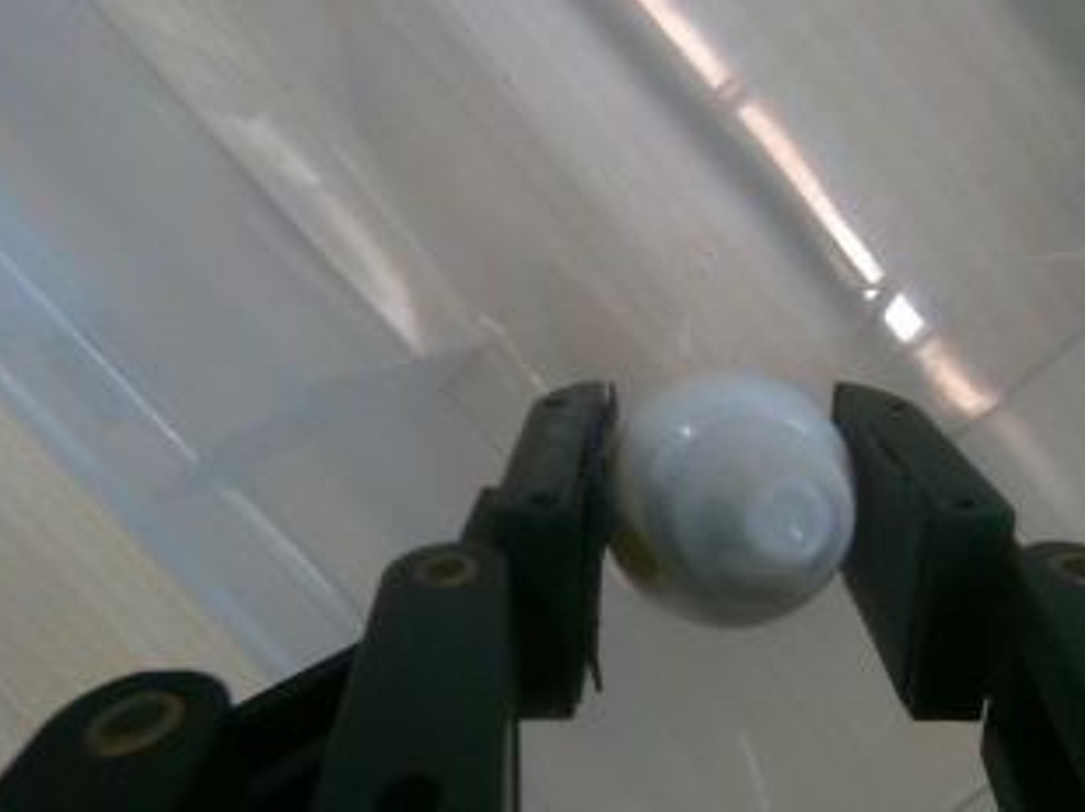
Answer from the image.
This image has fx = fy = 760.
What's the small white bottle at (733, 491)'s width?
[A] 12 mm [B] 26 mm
[B] 26 mm
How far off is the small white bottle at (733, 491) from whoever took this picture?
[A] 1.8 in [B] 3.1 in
[B] 3.1 in
